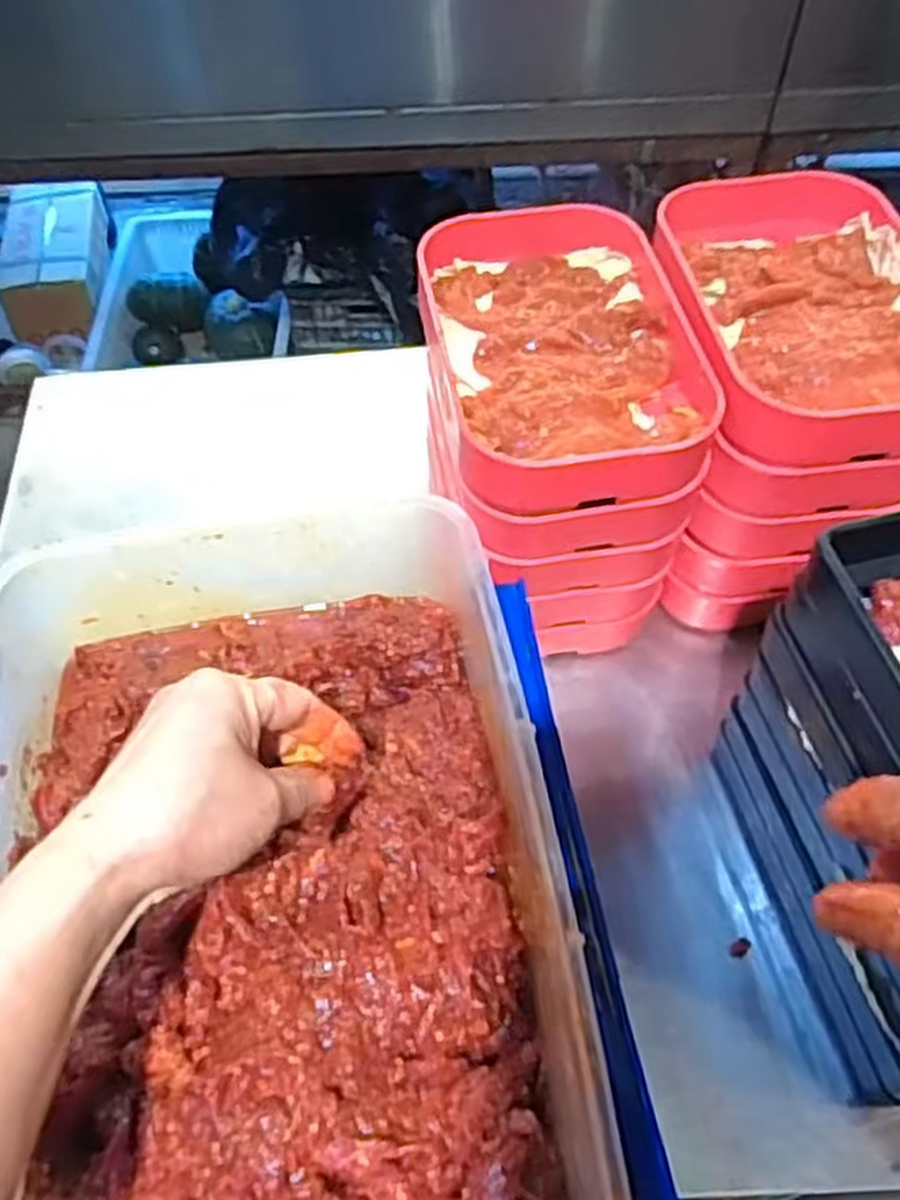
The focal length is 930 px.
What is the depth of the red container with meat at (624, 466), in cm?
47.6
